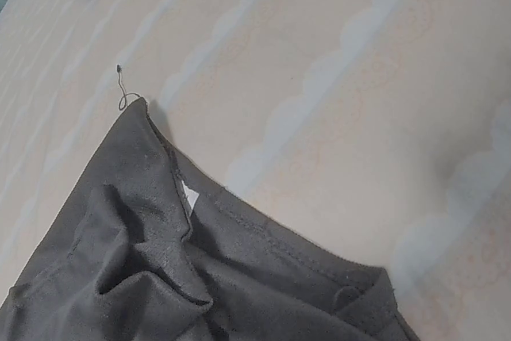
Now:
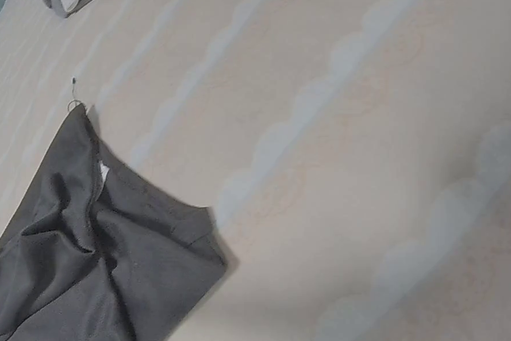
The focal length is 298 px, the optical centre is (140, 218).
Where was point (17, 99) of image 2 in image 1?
[35, 93]
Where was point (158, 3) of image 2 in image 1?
out of view
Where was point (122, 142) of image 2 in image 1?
[209, 153]
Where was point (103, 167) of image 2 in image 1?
[189, 189]
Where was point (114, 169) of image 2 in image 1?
[208, 196]
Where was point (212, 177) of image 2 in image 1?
[389, 223]
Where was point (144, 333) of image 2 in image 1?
out of view
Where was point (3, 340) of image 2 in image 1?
out of view
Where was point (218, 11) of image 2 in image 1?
out of view
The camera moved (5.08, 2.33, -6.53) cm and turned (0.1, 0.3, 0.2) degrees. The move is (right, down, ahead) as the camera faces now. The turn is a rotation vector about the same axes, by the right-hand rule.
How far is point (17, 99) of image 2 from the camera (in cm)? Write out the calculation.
Same point in image 1: (35, 93)
Lens distortion: too large to triangulate
Depth ≈ 41.4 cm
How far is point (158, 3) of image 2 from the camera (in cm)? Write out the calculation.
Same point in image 1: out of view, so can't triangulate
Depth ≈ 22.2 cm
